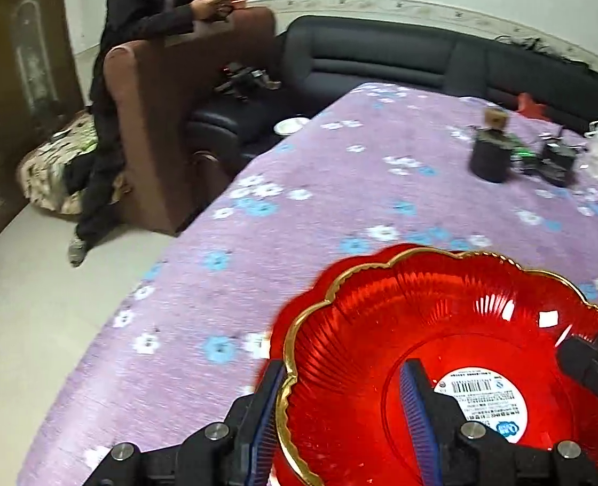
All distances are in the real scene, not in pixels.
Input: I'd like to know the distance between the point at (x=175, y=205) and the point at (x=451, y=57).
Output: roughly 139.4 cm
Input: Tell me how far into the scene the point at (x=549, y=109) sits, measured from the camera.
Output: roughly 106.2 cm
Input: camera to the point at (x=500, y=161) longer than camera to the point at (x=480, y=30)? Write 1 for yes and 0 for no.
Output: 0
